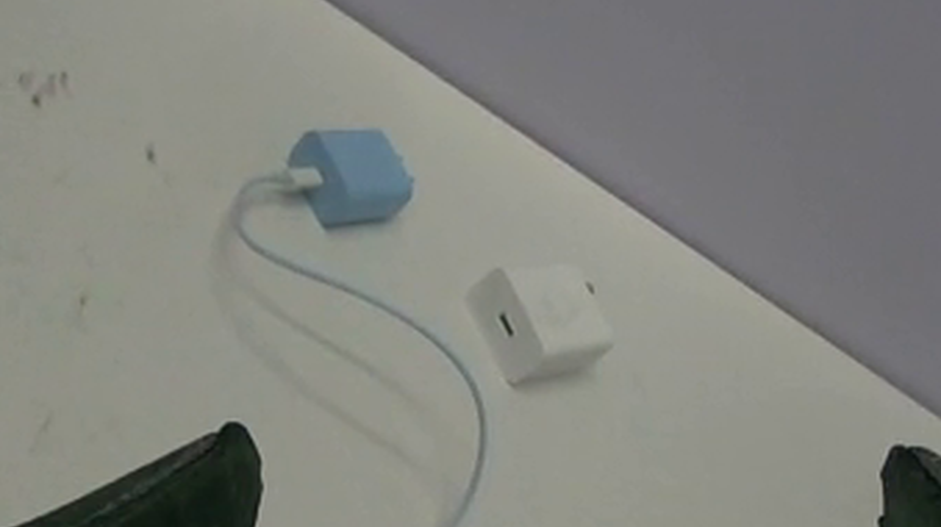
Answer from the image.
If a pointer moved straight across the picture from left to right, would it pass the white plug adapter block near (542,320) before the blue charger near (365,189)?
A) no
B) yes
A
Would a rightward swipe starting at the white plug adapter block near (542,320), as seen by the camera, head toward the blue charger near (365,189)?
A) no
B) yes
A
